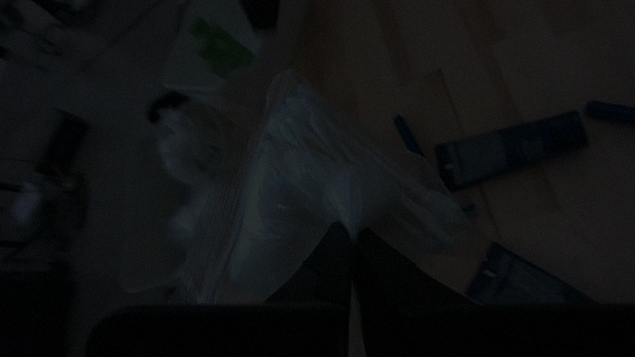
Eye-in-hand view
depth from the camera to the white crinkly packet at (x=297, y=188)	11.8 cm
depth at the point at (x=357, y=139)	12.0 cm
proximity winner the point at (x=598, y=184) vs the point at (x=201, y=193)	The point at (x=598, y=184)
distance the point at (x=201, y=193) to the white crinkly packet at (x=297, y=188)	28.5 cm
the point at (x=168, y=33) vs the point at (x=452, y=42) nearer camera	The point at (x=452, y=42)
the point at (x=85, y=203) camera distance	239.2 cm
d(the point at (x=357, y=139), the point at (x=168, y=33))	285.1 cm
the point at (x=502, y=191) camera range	24.8 cm
